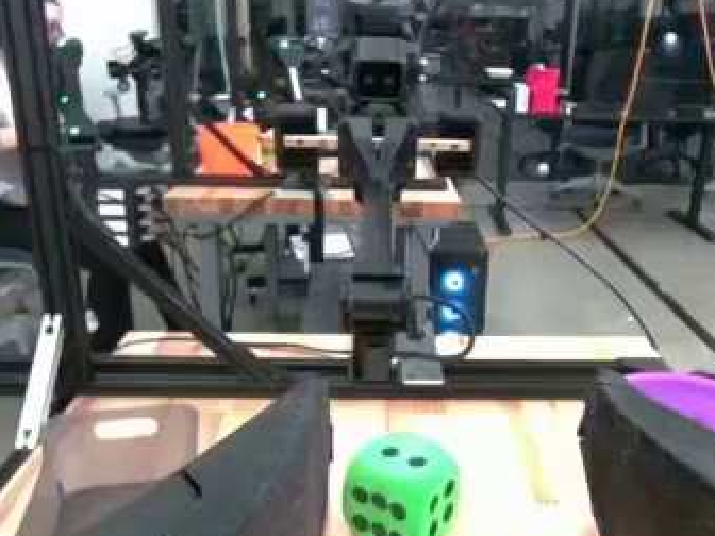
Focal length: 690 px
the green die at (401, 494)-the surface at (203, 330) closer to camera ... the green die at (401, 494)
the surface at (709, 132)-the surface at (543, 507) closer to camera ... the surface at (543, 507)
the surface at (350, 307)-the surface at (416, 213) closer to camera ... the surface at (350, 307)
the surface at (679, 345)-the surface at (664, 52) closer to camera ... the surface at (679, 345)
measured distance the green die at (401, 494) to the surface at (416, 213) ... 1.15 m
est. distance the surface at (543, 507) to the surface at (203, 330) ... 0.42 m
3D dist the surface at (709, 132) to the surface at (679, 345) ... 1.78 m
